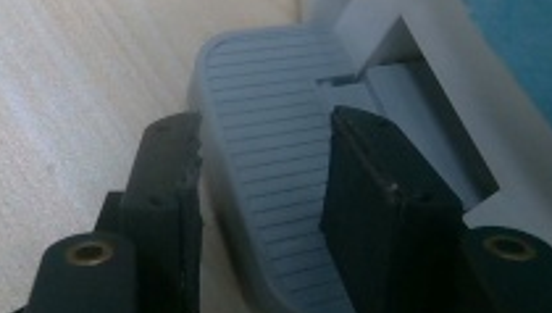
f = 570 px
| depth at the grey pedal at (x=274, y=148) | 11.9 centimeters |
